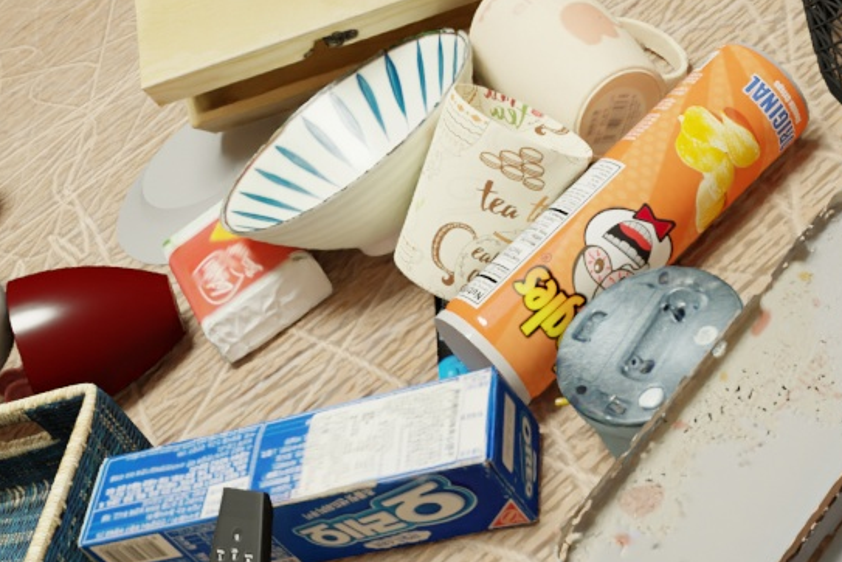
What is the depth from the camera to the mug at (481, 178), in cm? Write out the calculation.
Edges: (532, 108), (414, 284)
Physical size across the view ≈ 11.4 cm
Apparent size = √((532 − 414)² + (284 − 108)²) = 212 px
Focal length ≈ 1420 px
Distance from the camera = focal length × physical size ÷ apparent size = 1420 × 11.4 ÷ 212 = 76.4 cm
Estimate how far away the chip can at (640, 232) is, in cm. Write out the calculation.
Edges: (472, 369), (780, 68)
Physical size across the view ≈ 21.6 cm
Apparent size = √((780 − 472)² + (369 − 68)²) = 431 px
Distance from the camera = focal length × physical size ÷ apparent size = 1420 × 21.6 ÷ 431 = 71.2 cm
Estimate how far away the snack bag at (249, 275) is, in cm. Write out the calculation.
Edges: (201, 215), (283, 331)
Physical size across the view ≈ 8.6 cm
Apparent size = √((283 − 201)² + (331 − 215)²) = 142 px
Distance from the camera = focal length × physical size ÷ apparent size = 1420 × 8.6 ÷ 142 = 86.0 cm
